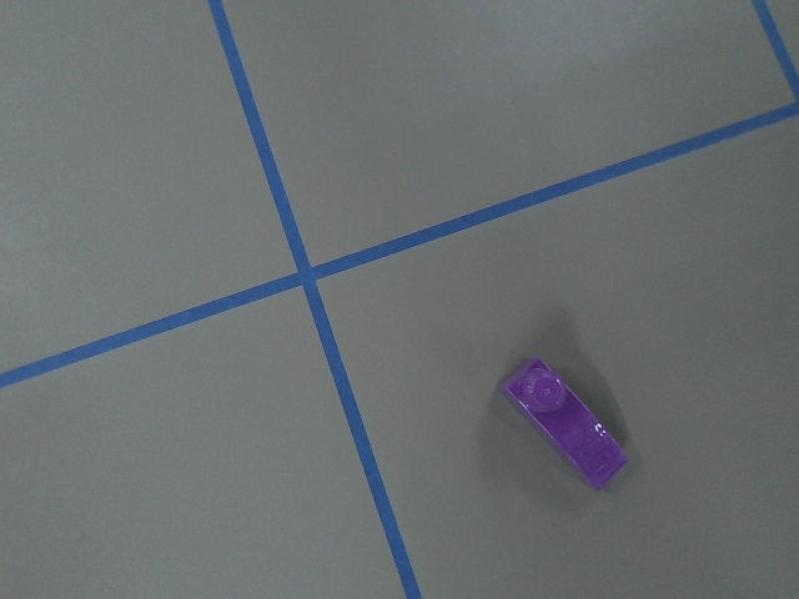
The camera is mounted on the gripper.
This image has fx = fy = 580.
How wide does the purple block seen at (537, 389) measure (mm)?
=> 33 mm.
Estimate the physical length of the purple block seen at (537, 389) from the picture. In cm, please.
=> 9.4 cm.
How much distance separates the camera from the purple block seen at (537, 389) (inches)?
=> 14.3 in.
